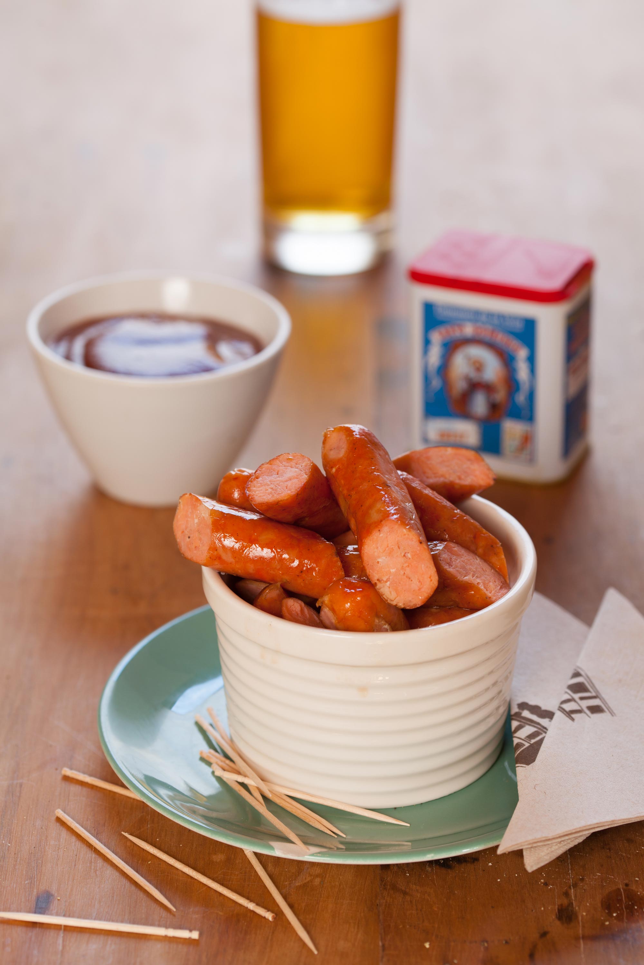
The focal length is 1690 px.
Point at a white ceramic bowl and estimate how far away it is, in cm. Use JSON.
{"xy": [374, 690], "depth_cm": 48.9}
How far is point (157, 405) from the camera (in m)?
0.678
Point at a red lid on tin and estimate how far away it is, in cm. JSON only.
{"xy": [504, 265], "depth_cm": 71.7}
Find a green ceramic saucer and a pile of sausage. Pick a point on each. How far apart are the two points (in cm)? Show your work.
Green ceramic saucer: at (220, 812), depth ≈ 51.2 cm
Pile of sausage: at (350, 536), depth ≈ 54.1 cm
Offset across the image ≈ 9.2 cm
Depth offset = 54.1 - 51.2 = 2.9 cm
Total distance = sqrt(offset across the image^2 + depth offset^2) = sqrt(9.2^2 + 2.9^2) = 9.6 cm
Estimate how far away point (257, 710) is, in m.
0.514
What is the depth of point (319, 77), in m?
0.891
